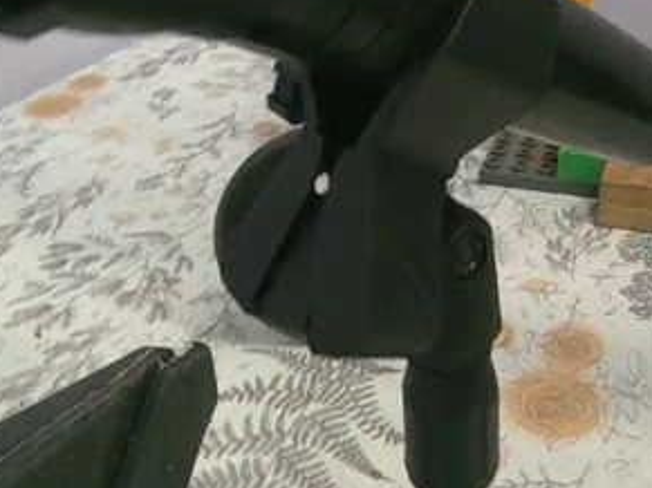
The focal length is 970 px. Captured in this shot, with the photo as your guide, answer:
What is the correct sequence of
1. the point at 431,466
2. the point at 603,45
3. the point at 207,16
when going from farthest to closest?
1. the point at 431,466
2. the point at 603,45
3. the point at 207,16

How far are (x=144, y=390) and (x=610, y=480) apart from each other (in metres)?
0.295

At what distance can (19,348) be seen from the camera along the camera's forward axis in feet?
1.615

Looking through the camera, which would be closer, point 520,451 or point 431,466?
point 431,466

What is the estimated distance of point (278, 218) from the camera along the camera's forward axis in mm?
193

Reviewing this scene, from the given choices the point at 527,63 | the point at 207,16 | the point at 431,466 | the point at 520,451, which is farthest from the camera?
the point at 520,451

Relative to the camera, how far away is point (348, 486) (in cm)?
39.6

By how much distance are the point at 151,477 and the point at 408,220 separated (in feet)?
0.227

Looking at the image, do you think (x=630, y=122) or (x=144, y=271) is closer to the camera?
(x=630, y=122)

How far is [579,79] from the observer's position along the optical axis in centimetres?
20.1

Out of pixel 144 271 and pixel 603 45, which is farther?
pixel 144 271

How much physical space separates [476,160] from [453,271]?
414 millimetres

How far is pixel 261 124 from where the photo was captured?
672 mm

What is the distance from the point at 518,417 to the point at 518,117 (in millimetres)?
256

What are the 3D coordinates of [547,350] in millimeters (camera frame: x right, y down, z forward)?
(107, 51, 452)

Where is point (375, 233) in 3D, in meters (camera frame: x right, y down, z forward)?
(0.010, -0.002, 0.175)

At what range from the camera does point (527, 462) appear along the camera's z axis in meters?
0.395

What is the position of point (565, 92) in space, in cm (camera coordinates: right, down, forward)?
(5.1, -3.2, 19.9)

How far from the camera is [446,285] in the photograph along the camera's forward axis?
0.206 m

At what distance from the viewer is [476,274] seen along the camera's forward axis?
0.211 meters

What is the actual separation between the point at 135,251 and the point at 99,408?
17.32 inches

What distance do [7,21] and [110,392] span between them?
4.7 cm

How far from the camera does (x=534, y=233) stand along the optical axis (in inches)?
20.98
